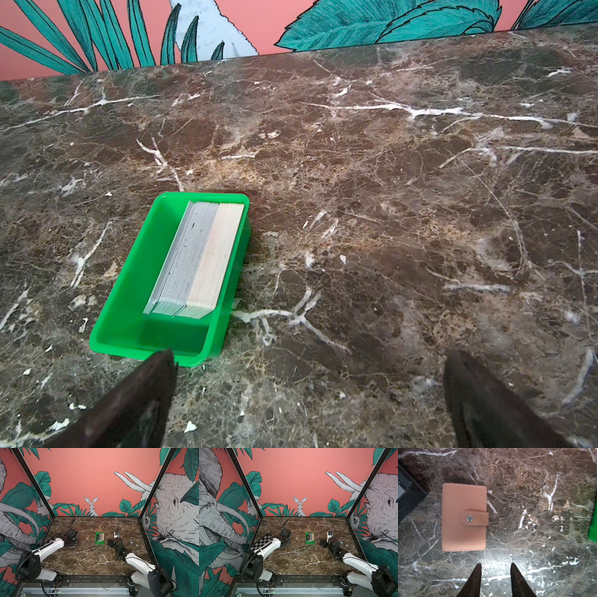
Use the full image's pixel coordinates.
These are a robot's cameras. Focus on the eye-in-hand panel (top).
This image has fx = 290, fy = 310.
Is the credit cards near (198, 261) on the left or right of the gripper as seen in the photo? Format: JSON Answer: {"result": "left"}
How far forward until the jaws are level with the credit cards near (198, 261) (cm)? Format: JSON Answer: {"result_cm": 12.1}
